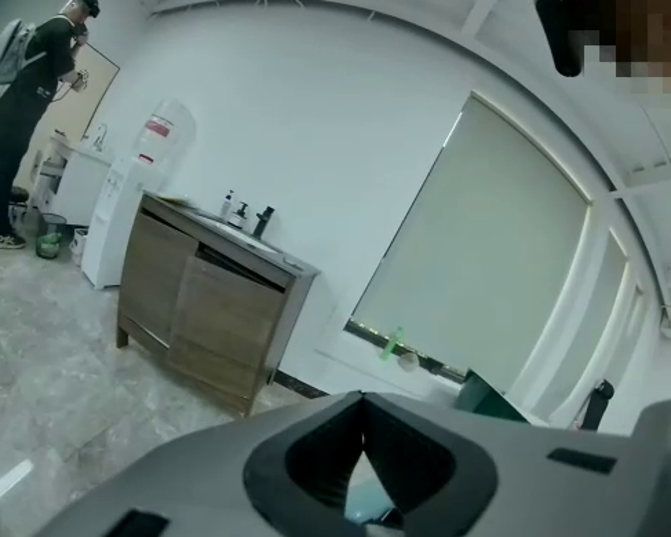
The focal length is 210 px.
### Of point (434, 113) and point (188, 405), which lies nearer to the camera?
point (188, 405)

### How far from the camera would you say point (347, 216) is (cm)?
~117.6 cm

### How far away from the viewer does point (279, 225) sit (cm)?
~120.3 cm

### Point (193, 152) — depth (cm)?
~125.5 cm

